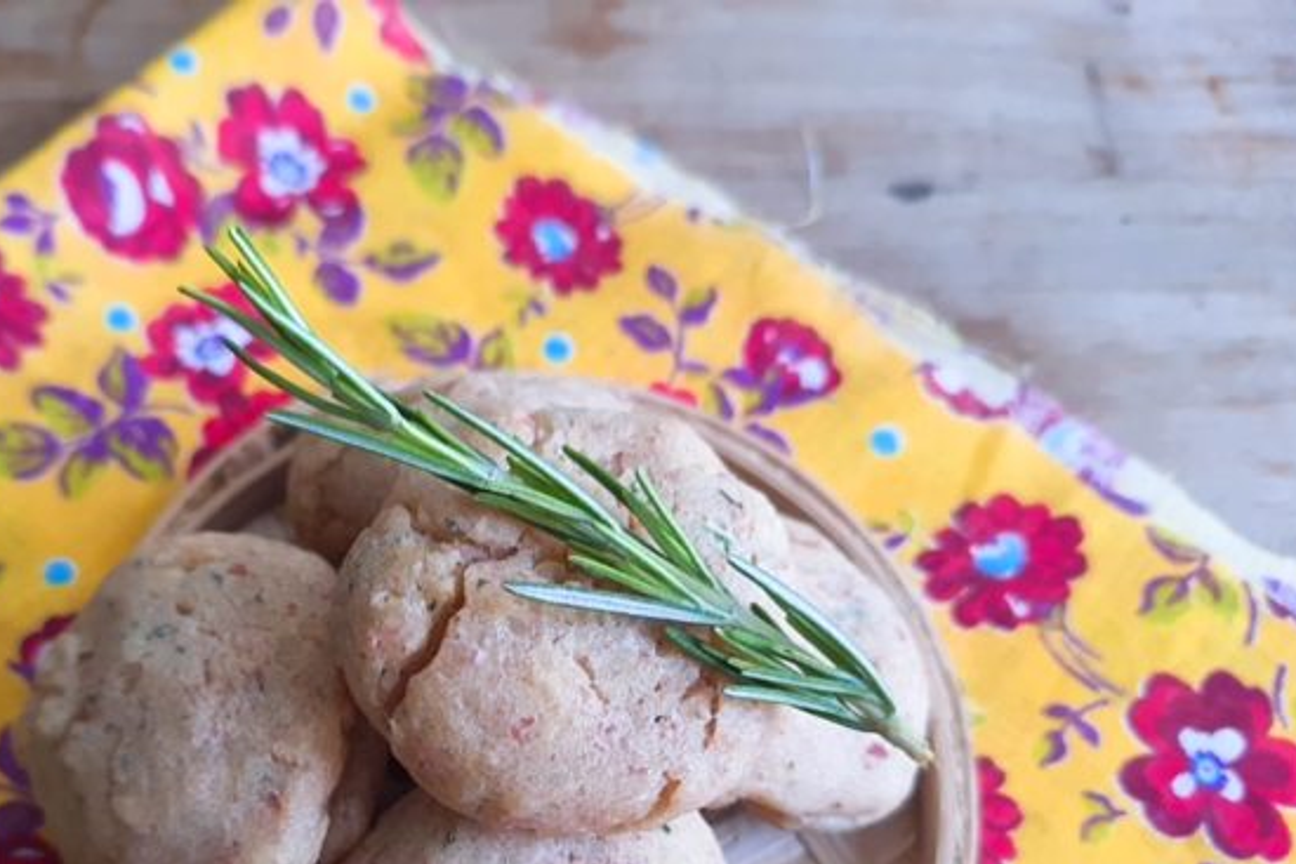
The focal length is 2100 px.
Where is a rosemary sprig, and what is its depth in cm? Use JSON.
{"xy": [571, 519], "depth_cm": 26.6}
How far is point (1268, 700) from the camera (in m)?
0.354
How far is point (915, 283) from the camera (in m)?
0.417
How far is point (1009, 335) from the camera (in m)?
0.410
